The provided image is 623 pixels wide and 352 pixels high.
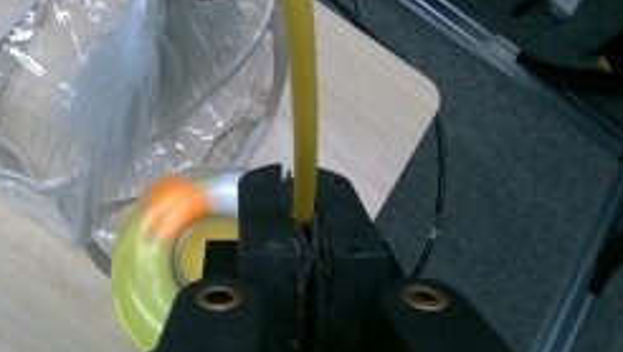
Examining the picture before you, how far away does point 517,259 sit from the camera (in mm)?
1286

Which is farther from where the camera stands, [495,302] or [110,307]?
[495,302]

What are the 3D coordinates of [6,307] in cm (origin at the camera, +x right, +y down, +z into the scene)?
(-24.3, 10.6, 41.2)

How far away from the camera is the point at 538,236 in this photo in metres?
1.31

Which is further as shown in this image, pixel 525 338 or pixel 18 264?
pixel 525 338

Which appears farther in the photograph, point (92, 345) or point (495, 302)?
point (495, 302)

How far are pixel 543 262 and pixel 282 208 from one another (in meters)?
1.32

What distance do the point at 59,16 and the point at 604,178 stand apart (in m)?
1.31

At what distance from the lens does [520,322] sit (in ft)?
4.11

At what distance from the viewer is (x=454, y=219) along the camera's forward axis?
1.27 meters

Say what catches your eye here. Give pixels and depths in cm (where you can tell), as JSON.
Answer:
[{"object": "wand", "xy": [300, 39]}, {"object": "metal rail", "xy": [571, 305], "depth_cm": 129.3}, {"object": "white feather", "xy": [130, 77]}]

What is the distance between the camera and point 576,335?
4.198 feet

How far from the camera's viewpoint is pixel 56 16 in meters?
0.48

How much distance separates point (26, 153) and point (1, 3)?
0.14 metres

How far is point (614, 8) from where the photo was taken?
1534mm

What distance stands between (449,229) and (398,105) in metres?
0.76

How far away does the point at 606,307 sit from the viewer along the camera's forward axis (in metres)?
1.32

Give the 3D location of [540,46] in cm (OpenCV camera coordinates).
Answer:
(56.0, -32.0, 144.0)
